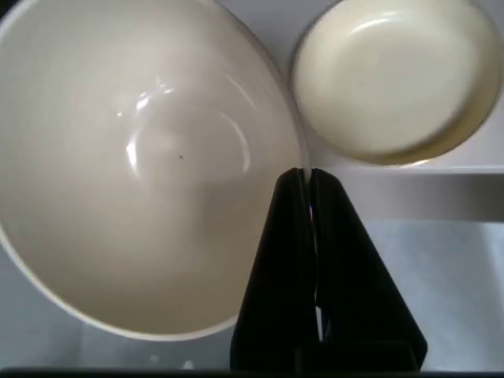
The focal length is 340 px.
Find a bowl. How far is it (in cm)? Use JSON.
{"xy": [399, 67], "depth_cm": 27.3}
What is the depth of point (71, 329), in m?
0.735
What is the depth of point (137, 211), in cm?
20.4
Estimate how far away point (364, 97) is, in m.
0.278
